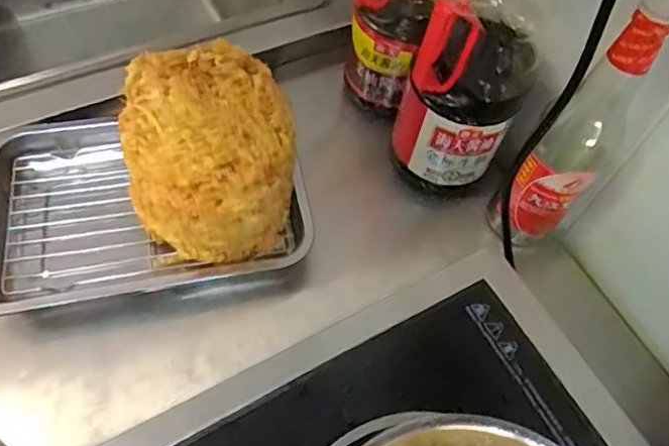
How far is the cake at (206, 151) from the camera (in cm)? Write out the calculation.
Edges: (207, 41), (206, 263)
Actual span ≈ 20.4 cm
Span in the image = √((207 - 206)² + (263 - 41)²) = 222 px
Focal length ≈ 590 px
Depth = focal length × actual span / span in the image = 590 × 20.4 / 222 = 54.2 cm
